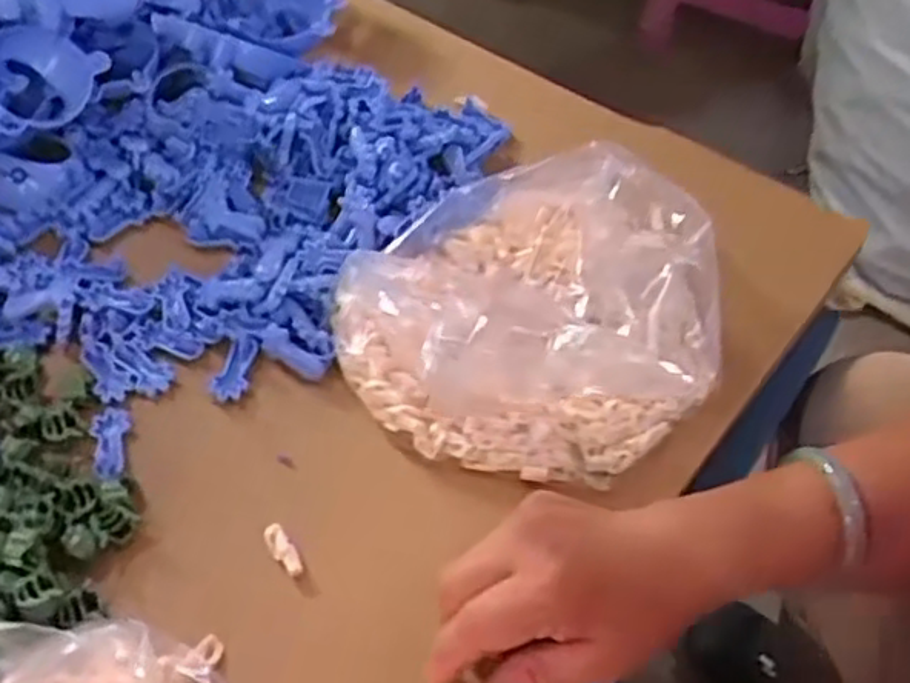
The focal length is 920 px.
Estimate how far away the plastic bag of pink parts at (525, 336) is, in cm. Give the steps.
Opposite edges: (331, 316), (722, 316)
Actual span ≈ 20.3 cm
Span in pixels = 722 − 331 = 391 px
Distance from the camera = focal length × actual span ÷ span in pixels = 920 × 20.3 ÷ 391 = 47.8 cm
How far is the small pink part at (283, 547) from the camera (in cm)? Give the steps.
Opposite edges: (266, 526), (300, 576)
Actual span ≈ 2.8 cm
Span in pixels = √((300 − 266)² + (576 − 526)²) = 60 px
Distance from the camera = focal length × actual span ÷ span in pixels = 920 × 2.8 ÷ 60 = 42.9 cm
